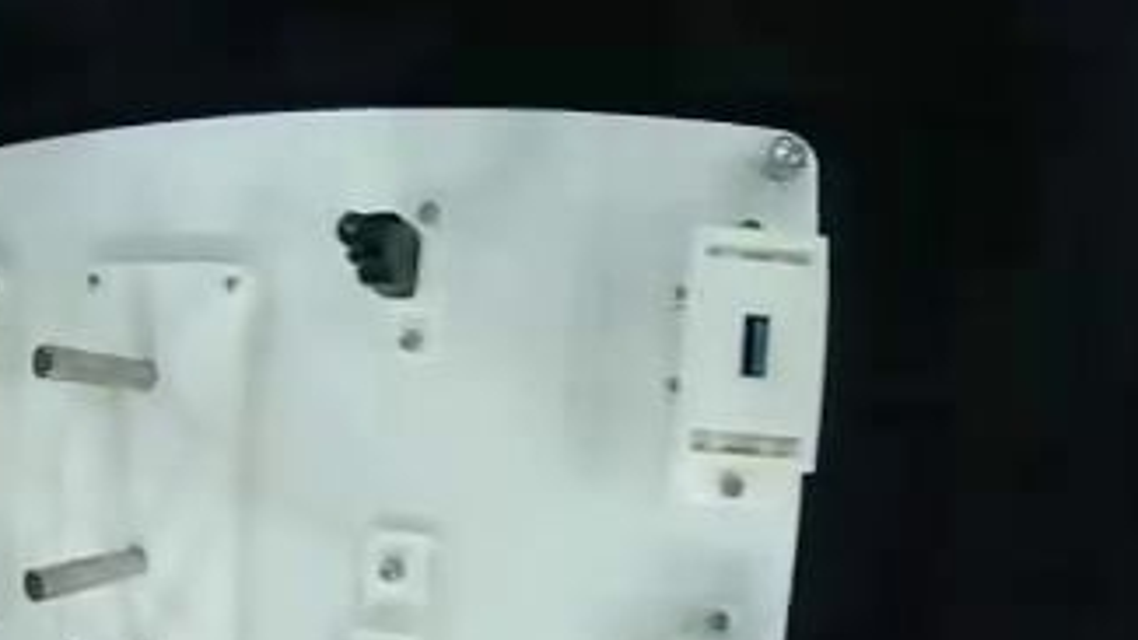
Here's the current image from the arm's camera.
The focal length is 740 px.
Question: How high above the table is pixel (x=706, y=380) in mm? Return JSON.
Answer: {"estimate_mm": 27}

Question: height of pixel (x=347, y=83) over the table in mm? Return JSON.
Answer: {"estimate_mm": 0}

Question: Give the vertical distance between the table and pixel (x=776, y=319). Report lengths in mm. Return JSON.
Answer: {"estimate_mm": 27}

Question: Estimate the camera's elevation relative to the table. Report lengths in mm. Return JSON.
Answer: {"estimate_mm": 175}

